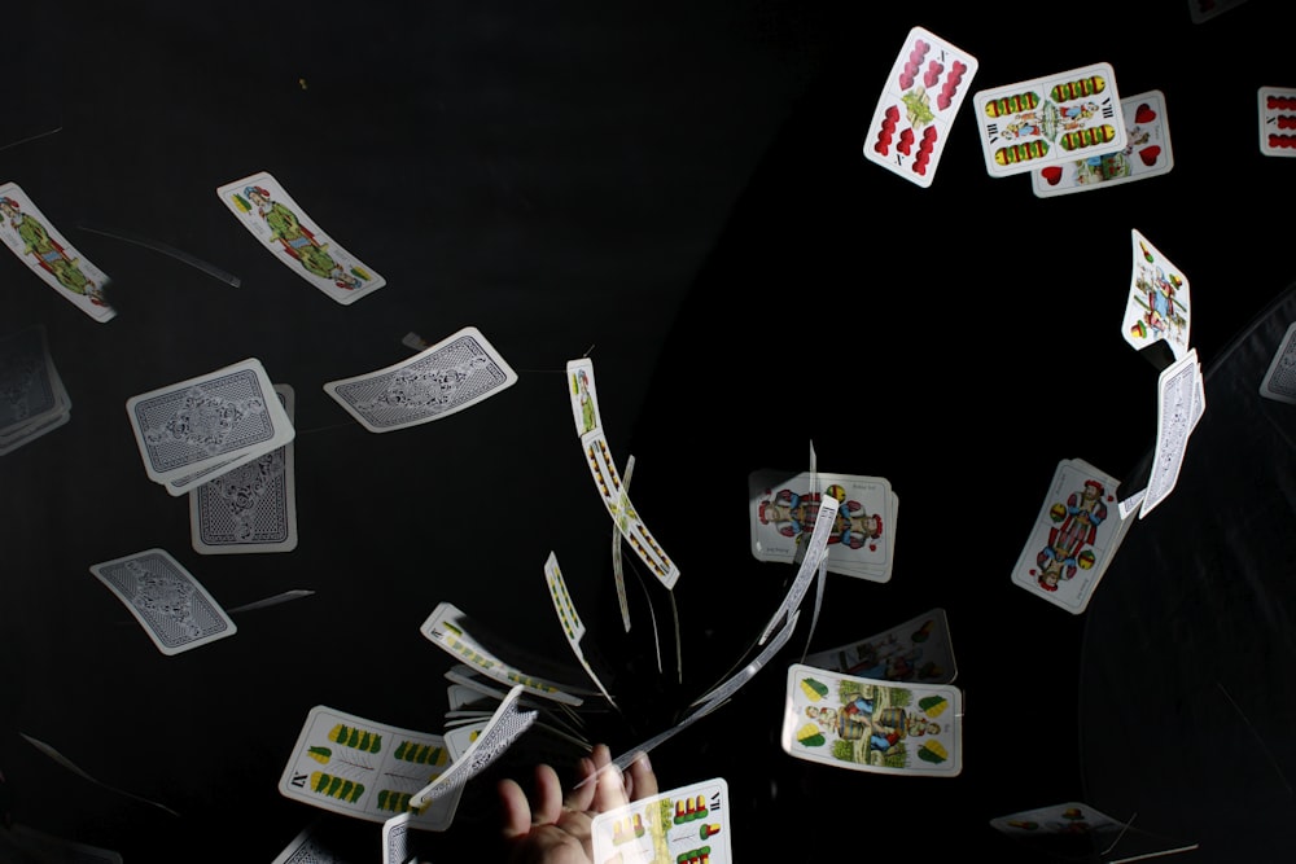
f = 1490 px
> What is the depth value of the card with red suit symbols at (919, 106), in mm?
929
